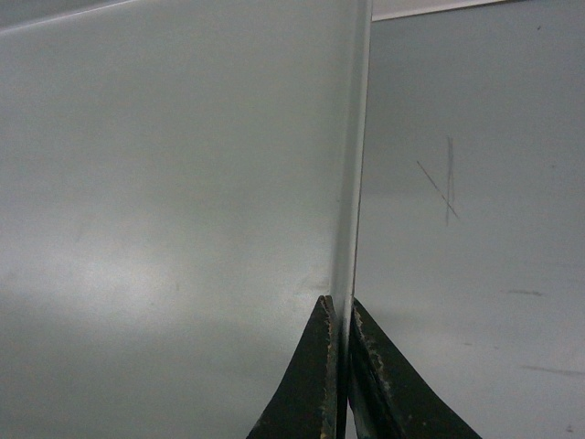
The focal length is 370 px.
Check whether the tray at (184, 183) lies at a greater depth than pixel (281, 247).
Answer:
Yep.
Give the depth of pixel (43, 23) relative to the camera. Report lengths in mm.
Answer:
219 mm or so.
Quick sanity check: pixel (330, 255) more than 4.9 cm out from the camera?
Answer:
Yep.
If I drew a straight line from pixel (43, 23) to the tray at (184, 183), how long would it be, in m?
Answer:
Close to 0.171 m.
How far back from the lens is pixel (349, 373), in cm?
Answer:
I'd estimate 8.3 cm.
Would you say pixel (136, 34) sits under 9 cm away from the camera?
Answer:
Nope.
